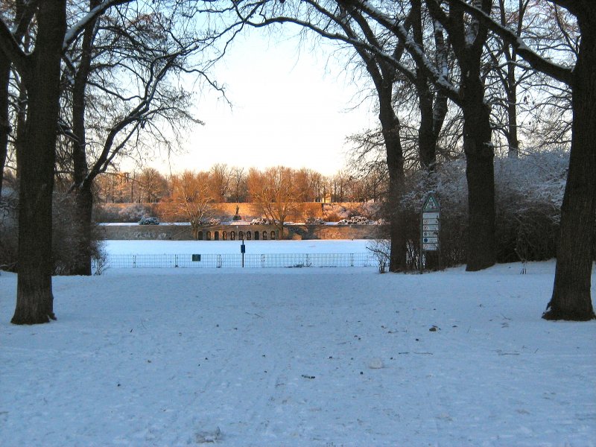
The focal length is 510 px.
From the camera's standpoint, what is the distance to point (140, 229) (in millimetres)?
69625

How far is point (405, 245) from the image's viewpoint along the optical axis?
773 inches

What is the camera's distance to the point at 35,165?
8.24 m

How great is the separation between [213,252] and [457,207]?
91.4 feet

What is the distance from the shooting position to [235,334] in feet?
25.2

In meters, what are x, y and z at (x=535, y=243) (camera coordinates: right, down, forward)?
(7.48, 0.62, 16.09)

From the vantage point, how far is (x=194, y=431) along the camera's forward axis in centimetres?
408

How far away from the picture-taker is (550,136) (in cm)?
2331

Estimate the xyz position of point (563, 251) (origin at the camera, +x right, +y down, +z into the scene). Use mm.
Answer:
(4004, 421, 7699)

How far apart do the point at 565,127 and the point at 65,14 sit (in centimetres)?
2212

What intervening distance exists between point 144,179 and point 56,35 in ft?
106

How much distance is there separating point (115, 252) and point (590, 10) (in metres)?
43.1

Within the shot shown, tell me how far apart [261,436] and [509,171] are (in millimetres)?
15347

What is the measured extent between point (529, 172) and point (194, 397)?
1491cm

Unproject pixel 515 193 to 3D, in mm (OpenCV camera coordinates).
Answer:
(6884, -956, 16188)

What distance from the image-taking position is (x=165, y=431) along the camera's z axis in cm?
408

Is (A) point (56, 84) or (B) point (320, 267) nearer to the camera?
(A) point (56, 84)

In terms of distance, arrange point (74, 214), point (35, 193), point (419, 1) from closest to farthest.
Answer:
point (35, 193), point (419, 1), point (74, 214)

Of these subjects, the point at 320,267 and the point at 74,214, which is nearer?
the point at 74,214

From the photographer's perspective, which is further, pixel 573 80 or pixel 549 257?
pixel 549 257

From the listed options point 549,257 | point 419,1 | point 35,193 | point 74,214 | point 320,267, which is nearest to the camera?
point 35,193

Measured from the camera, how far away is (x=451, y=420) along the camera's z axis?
13.8 ft

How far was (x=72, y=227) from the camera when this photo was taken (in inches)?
829
